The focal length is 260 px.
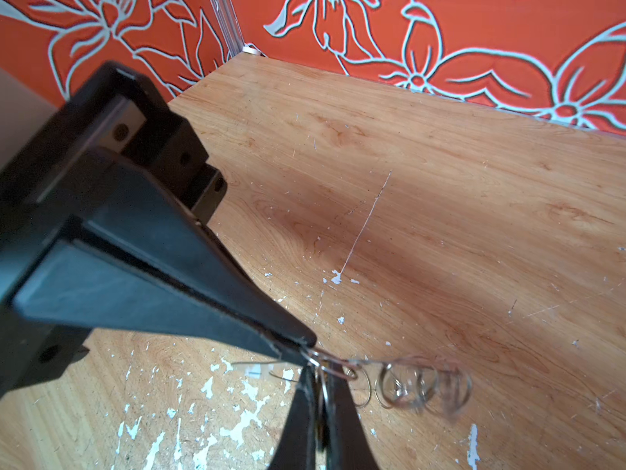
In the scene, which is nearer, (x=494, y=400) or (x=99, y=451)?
(x=494, y=400)

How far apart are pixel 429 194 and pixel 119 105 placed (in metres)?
0.333

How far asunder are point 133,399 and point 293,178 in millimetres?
308

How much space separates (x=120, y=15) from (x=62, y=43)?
12.0cm

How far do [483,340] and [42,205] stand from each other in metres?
0.305

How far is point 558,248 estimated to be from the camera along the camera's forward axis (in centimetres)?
27.4

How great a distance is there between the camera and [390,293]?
0.282 meters

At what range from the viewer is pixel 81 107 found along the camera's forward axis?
0.298 feet

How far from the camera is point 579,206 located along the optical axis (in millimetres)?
293

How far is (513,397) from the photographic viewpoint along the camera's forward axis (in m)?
0.217

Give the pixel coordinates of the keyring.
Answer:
[421, 387]

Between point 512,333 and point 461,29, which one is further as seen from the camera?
point 461,29

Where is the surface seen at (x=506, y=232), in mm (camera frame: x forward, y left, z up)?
(294, -223, 3)

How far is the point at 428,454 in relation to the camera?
21.0cm

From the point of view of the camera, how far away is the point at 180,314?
80 millimetres

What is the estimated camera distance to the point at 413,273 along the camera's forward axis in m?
0.289

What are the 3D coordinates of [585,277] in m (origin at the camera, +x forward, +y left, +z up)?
(0.254, -0.272, -0.040)

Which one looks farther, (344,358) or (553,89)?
(553,89)
